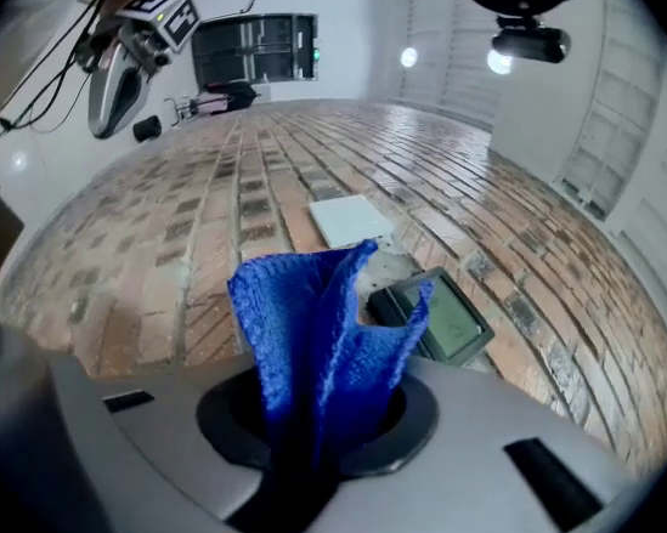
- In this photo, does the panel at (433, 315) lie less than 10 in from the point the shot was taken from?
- yes
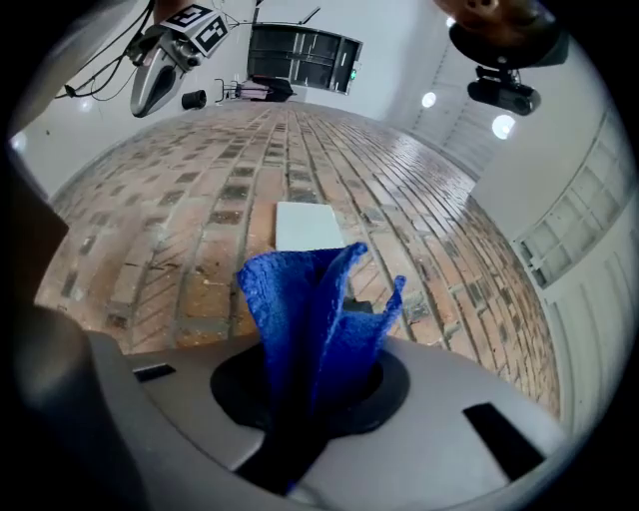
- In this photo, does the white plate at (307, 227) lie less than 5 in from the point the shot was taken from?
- no
